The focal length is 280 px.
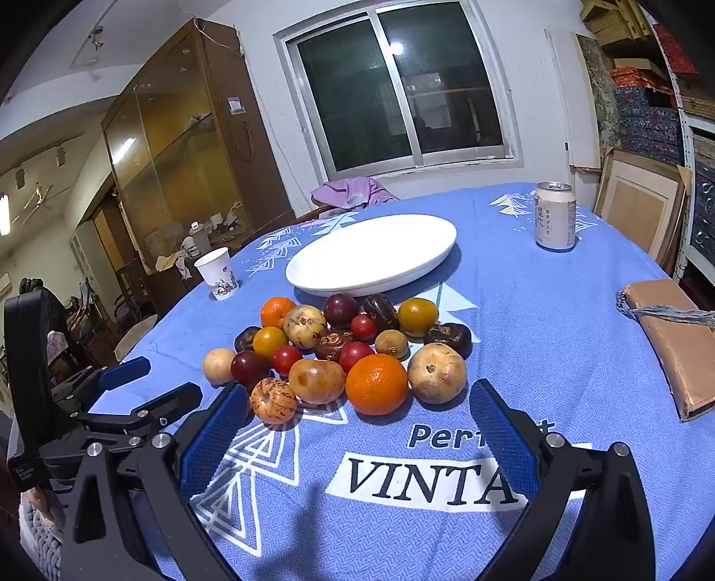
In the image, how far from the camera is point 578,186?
1054mm

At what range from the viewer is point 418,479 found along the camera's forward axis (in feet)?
0.457

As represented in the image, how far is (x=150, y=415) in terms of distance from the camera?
11.0 centimetres

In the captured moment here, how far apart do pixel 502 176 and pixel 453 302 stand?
133.0cm

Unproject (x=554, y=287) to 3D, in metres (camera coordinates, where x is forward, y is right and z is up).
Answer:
(0.250, 0.217, 0.019)

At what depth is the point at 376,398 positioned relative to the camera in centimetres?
17.4

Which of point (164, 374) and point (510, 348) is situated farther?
point (164, 374)

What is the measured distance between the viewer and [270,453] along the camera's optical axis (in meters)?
0.181

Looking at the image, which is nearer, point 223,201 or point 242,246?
point 242,246

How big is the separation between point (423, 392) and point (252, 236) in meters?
1.269

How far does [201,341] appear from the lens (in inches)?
14.21

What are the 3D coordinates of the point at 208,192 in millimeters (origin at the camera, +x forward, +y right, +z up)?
(1286, -851, 631)

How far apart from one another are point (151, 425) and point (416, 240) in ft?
1.379

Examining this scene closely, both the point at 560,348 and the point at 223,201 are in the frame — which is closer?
the point at 560,348

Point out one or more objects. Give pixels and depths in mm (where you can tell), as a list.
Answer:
- empty white plate (371,257): 427 mm
- brown wallet-like case (675,339)
- drink can (555,216): 284 mm
- paper cup (218,272): 452 mm

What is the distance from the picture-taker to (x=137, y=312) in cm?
158.2

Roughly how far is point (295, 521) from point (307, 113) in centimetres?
178.5

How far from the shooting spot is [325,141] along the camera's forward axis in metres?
1.471
